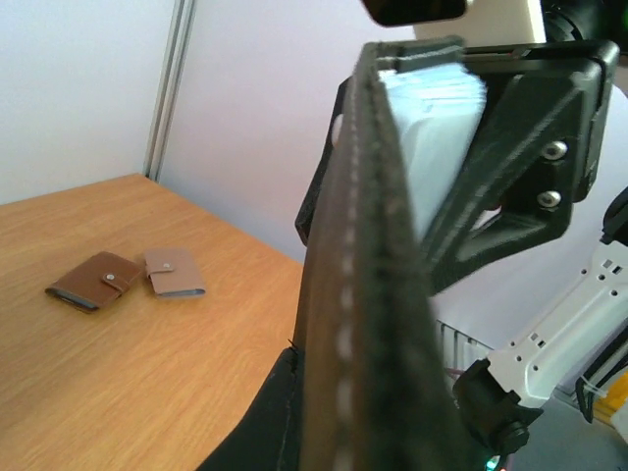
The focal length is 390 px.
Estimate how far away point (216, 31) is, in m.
0.757
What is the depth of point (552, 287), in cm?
70.0
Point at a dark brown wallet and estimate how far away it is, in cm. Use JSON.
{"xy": [92, 285], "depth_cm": 51.7}
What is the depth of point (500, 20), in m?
0.148
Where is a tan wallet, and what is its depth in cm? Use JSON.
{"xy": [173, 272], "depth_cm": 60.1}
